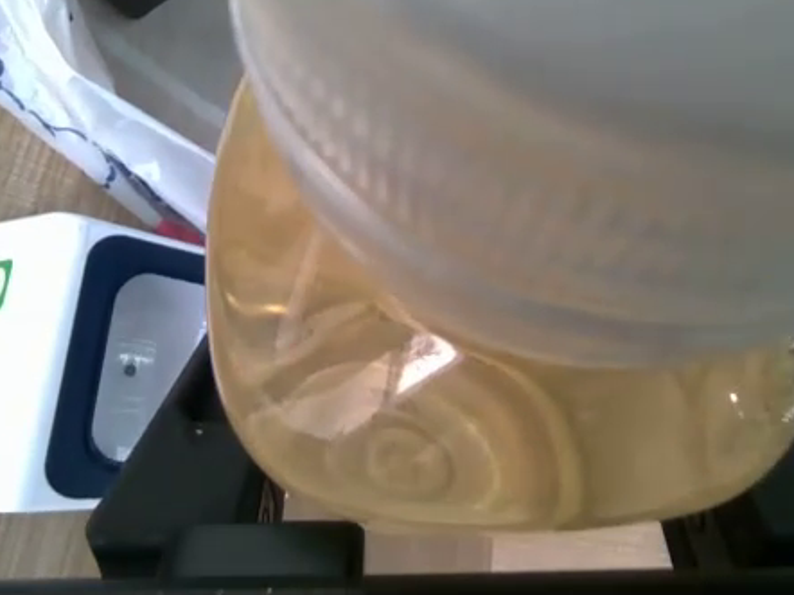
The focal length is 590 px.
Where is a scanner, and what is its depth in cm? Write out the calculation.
Position in the image: (96, 371)
Opposite edges: (34, 511), (109, 224)
Span in the image = √((109 − 34)² + (511 − 224)²) = 297 px
Real span ≈ 9.4 cm
Distance = focal length × real span ÷ span in the image = 590 × 9.4 ÷ 297 = 18.7 cm
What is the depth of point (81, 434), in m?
0.191
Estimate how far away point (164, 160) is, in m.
0.217
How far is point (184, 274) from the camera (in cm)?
22.4
